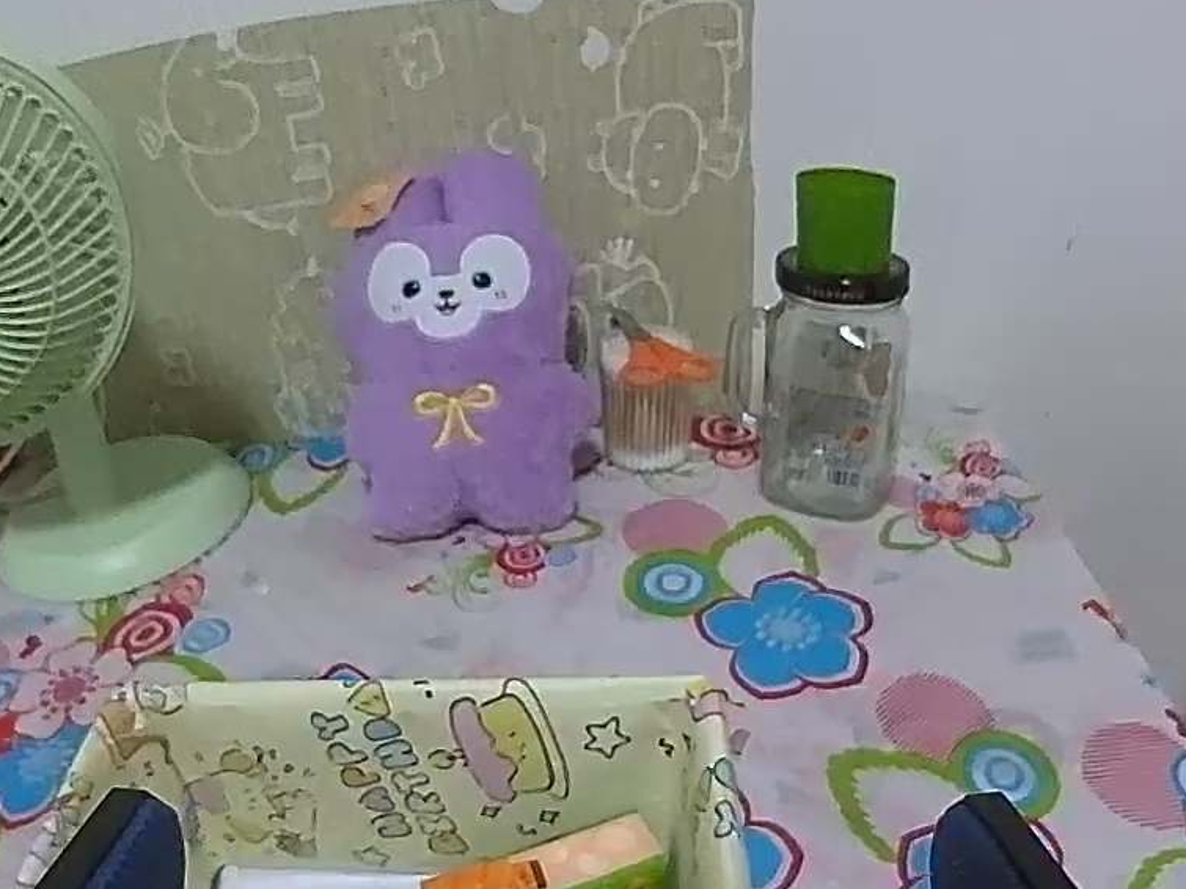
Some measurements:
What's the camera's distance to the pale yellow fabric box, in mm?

301 mm

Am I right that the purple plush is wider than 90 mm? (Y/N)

Y

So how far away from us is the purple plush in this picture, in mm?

510 mm

